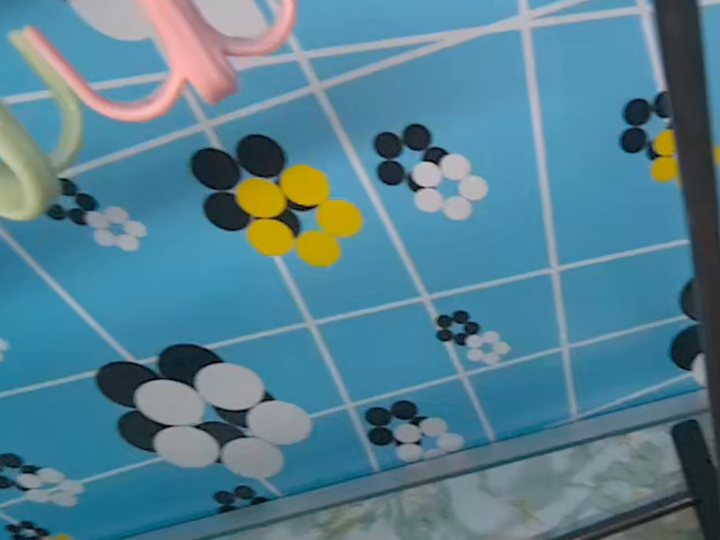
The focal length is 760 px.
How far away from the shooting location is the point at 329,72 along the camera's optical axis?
1.717 ft

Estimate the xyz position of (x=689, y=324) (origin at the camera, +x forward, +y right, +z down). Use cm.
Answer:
(61.7, 29.2, 4.4)

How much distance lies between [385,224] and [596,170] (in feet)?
0.540

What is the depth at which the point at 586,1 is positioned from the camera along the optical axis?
1.536ft

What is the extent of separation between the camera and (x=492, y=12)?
482mm

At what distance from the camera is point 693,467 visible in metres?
0.561

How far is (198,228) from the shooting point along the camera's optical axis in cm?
61.2

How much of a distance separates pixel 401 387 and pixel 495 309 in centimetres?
11.9

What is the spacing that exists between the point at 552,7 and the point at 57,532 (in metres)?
0.685

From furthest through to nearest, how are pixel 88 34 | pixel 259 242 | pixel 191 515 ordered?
pixel 191 515 → pixel 259 242 → pixel 88 34

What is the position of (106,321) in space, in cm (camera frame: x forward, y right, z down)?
(67.6, -18.8, 4.0)

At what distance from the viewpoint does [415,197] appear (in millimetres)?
574

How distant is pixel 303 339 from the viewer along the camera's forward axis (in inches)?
26.32

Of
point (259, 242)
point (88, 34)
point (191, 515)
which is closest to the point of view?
point (88, 34)

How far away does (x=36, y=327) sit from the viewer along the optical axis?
686 millimetres

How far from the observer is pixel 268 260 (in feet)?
2.043

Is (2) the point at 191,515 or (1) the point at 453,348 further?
(2) the point at 191,515

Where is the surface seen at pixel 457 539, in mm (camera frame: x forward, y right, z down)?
(635, 87, 215)

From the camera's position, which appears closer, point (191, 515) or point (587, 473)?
point (587, 473)

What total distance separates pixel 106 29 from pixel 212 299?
20.5 cm

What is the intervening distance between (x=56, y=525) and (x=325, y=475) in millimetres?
271

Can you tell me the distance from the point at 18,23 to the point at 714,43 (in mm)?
434

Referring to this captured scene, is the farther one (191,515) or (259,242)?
(191,515)
